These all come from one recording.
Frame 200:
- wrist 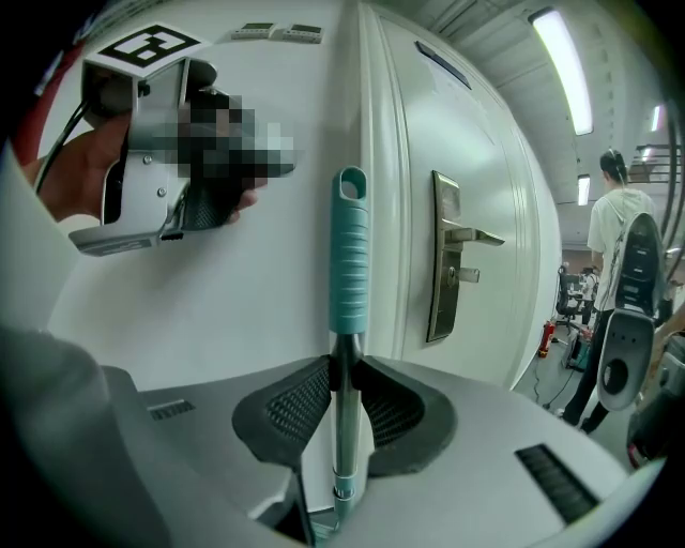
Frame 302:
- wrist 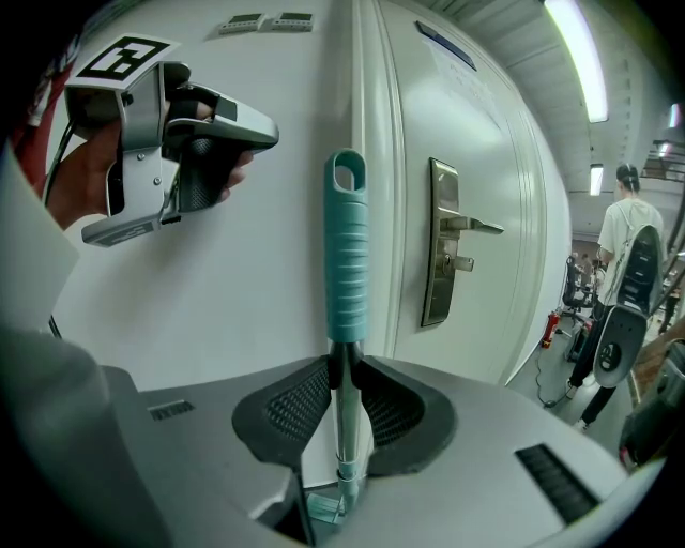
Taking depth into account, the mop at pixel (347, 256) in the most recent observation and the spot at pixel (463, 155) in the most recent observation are 17.1 in apart.
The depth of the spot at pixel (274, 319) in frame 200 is 7.5 in.
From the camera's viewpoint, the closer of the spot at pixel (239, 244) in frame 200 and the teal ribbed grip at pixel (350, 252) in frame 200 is the teal ribbed grip at pixel (350, 252) in frame 200.
